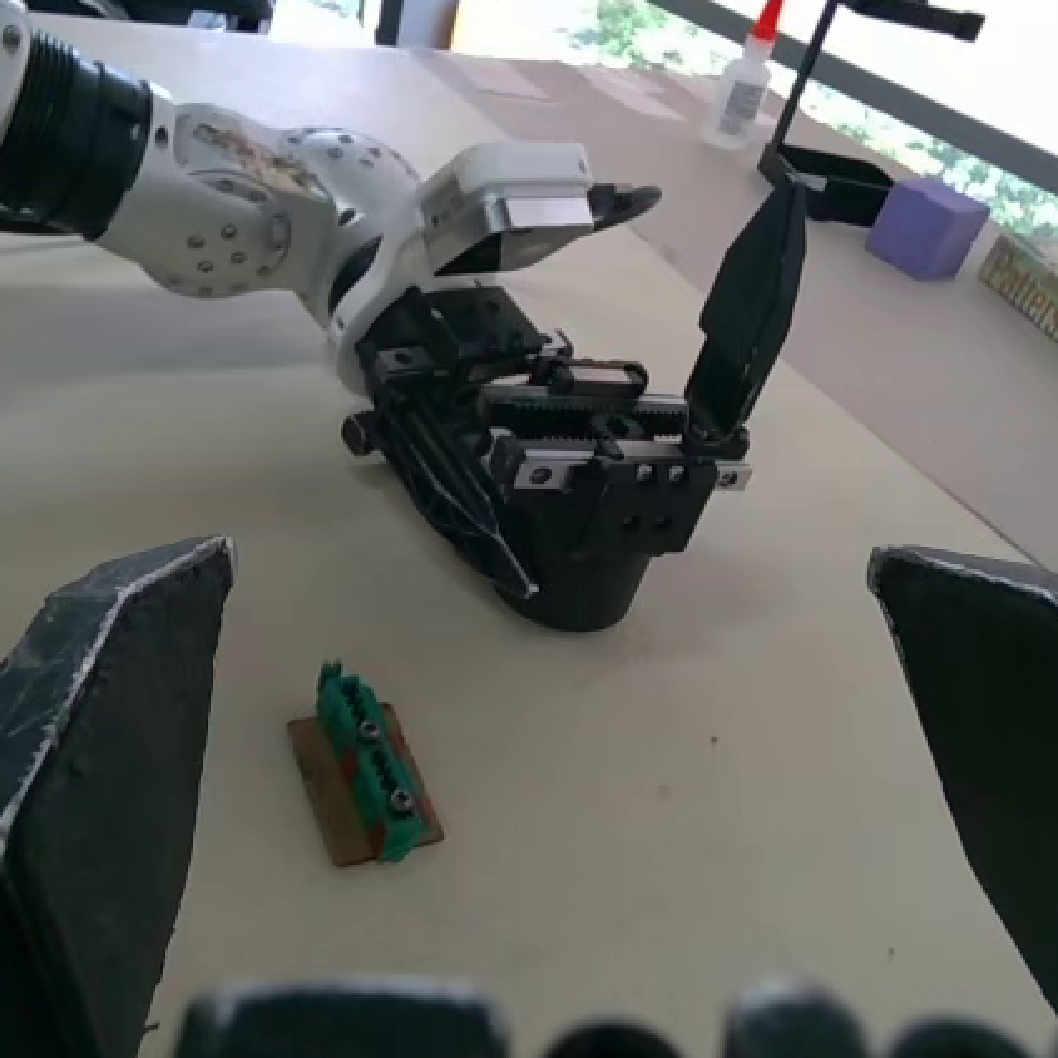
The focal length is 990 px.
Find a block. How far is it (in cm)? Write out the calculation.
Pixel: (926, 226)
Endpoints: (882, 205), (966, 250)
Size in pixels = √((966 - 882)² + (250 - 205)²) = 95 px
True size ≈ 6.0 cm
Depth = focal length · true size / size in pixels = 990 · 6.0 / 95 = 62.5 cm
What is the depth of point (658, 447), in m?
0.271
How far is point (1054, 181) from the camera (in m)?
0.878
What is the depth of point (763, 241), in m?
0.249
